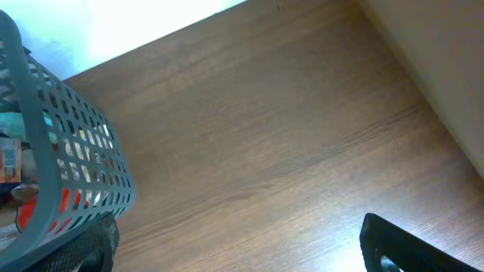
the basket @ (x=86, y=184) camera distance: 0.290 meters
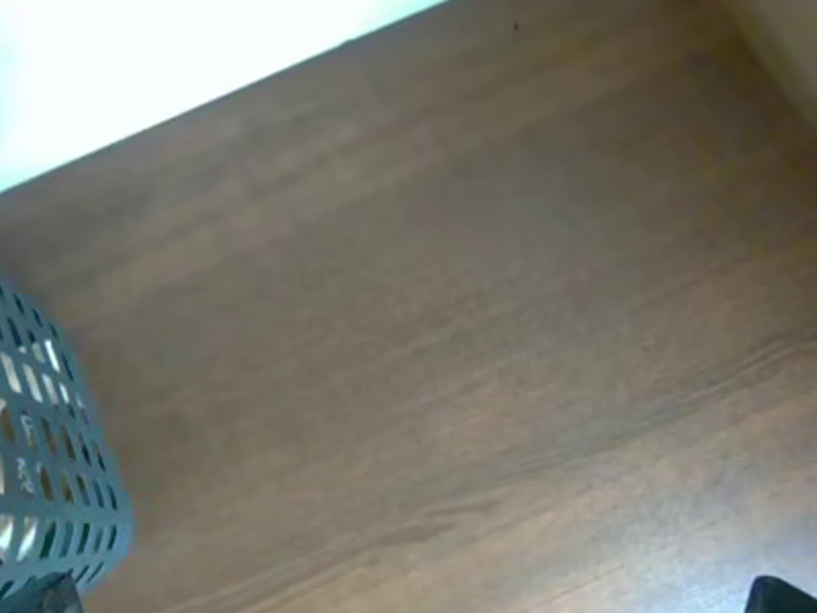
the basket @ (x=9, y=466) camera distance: 0.314 meters
